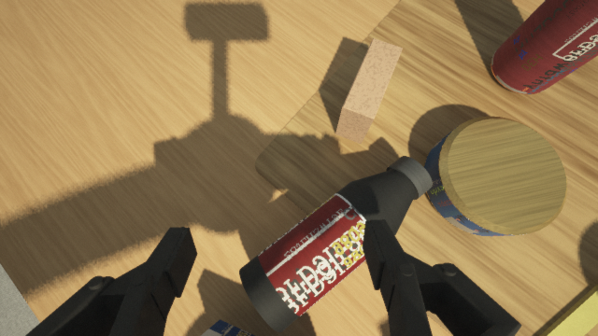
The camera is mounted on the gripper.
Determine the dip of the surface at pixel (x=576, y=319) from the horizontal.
0 deg

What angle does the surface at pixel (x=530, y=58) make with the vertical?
0 deg

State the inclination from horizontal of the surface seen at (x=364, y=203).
14 deg

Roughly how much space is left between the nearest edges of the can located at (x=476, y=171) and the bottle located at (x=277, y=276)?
0.6 cm

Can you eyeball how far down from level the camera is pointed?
74 deg

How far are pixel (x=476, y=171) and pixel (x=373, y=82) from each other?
9.2 cm

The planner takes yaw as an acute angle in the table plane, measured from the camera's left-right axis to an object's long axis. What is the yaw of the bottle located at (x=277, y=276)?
38 deg

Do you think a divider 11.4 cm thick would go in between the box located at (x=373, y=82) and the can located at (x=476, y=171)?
nope

